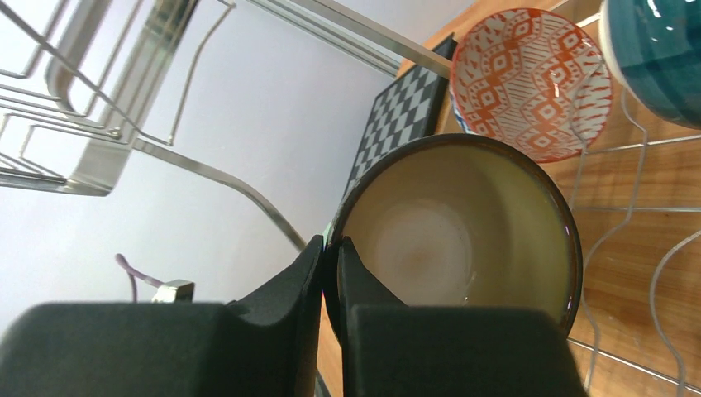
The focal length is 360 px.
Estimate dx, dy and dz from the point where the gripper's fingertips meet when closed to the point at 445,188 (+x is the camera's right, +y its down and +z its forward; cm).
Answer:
(5.2, -2.3, 1.9)

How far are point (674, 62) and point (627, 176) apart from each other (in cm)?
15.2

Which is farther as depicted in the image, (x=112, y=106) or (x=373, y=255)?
(x=112, y=106)

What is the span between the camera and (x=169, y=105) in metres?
0.768

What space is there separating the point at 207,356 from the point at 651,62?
7.33 inches

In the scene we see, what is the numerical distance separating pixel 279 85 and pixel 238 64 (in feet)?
0.336

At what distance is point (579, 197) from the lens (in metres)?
0.288

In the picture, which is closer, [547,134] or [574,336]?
[574,336]

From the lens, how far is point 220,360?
3.4 cm

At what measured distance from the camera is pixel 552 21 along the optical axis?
0.856ft

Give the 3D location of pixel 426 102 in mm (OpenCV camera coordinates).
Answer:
(131, -156, 589)

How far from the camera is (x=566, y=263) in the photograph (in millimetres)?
159

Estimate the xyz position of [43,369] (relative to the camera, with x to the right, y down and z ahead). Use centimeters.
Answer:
(-2.6, 1.5, 3.0)

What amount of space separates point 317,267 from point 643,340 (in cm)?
22.3

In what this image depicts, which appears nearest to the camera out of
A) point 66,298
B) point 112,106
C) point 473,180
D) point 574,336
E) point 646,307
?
point 473,180

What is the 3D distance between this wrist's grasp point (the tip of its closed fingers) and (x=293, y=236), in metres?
0.182

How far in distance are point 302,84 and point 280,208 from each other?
29.8 cm

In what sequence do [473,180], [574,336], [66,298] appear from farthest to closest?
1. [66,298]
2. [574,336]
3. [473,180]

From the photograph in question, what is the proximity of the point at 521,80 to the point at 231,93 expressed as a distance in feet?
2.184

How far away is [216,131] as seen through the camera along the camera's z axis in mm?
795

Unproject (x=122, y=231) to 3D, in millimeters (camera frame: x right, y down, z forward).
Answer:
(-474, 75, 745)

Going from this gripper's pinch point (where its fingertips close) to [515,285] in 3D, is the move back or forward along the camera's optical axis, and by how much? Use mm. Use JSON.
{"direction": "forward", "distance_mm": 24}

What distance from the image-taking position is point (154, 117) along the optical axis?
29.95 inches

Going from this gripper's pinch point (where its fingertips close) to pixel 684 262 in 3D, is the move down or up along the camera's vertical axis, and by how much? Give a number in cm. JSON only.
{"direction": "down", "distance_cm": 2.0}

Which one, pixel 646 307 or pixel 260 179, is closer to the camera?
pixel 646 307

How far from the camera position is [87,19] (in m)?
0.282

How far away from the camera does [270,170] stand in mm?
827
